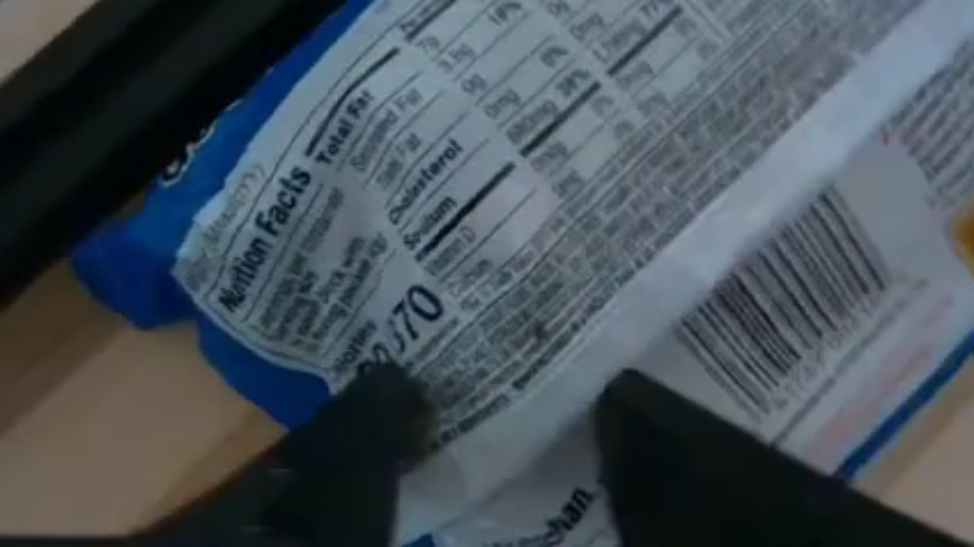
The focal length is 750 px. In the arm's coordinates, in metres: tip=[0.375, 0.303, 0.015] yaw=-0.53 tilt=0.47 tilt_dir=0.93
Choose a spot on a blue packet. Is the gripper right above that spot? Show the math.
Blue packet: pixel (625, 175)
Spot straight below the gripper: (512, 403)
Gap right in the picture ≈ 0.010 m
Gap up in the picture ≈ 0.028 m
Picture right, in the arm's axes = (cos(yaw), sin(yaw)) = (cos(-0.53), sin(-0.53)) = (0.863, -0.506)
Picture up, in the arm's axes = (-sin(yaw), cos(yaw)) = (0.506, 0.863)
Move = gap right × picture right + gap up × picture up = 0.010 × (0.863, -0.506) + 0.028 × (0.506, 0.863) = (0.023, 0.019) m
New position = tip + move = (0.375, 0.303) + (0.023, 0.019) = (0.398, 0.322) m
Distance to move = √(0.023² + 0.019²) = 0.030 m
Lined up (within 0.02 m)? 0.030 ≥ 0.02, so no
